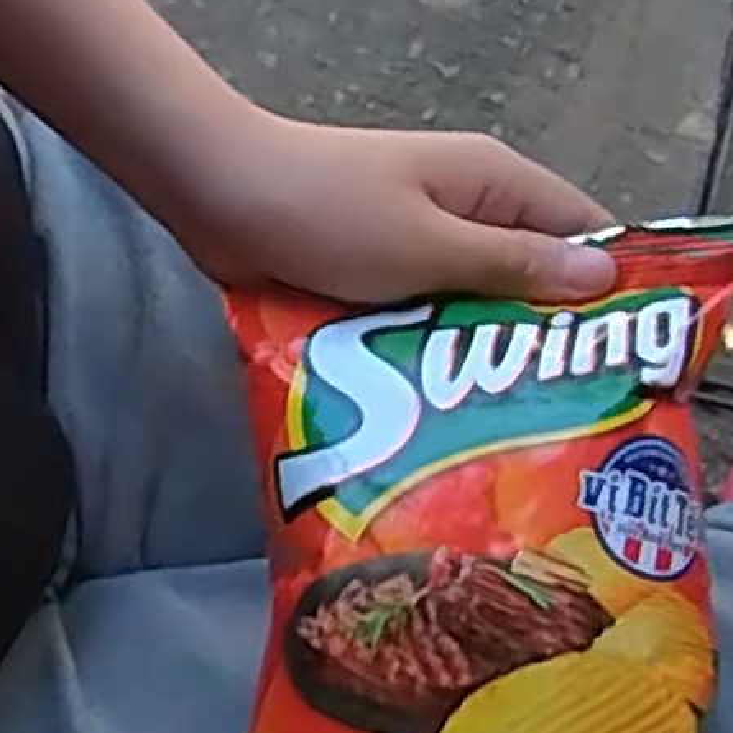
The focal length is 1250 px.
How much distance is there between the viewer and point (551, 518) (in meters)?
0.295

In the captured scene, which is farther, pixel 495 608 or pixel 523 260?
pixel 523 260

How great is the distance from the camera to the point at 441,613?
29.1cm

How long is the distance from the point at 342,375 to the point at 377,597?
0.058 meters

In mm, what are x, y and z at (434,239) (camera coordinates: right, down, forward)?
(18, -33, 326)

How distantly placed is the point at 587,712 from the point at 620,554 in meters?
0.037

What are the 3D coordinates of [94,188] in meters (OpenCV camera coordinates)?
(-0.091, -0.060, 0.430)

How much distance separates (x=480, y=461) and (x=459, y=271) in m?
0.057

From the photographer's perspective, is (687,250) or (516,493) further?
(687,250)

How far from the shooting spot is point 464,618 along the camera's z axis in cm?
29.1

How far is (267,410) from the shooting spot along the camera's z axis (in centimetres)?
32.2

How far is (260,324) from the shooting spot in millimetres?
337

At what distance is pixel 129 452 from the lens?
1.275ft

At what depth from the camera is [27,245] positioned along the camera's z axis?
1.282 feet

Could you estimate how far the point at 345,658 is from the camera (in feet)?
0.959

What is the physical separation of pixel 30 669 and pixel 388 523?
117 mm

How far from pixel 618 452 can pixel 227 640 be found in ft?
0.413

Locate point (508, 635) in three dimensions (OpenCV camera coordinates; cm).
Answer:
(3.3, 6.3, 28.9)

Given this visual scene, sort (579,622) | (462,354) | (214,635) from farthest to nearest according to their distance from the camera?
(214,635)
(462,354)
(579,622)

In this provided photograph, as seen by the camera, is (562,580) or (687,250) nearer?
(562,580)

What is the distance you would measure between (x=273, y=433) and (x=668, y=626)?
0.355ft

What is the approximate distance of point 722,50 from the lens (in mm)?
1032

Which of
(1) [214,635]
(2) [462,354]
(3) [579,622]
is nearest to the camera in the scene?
(3) [579,622]
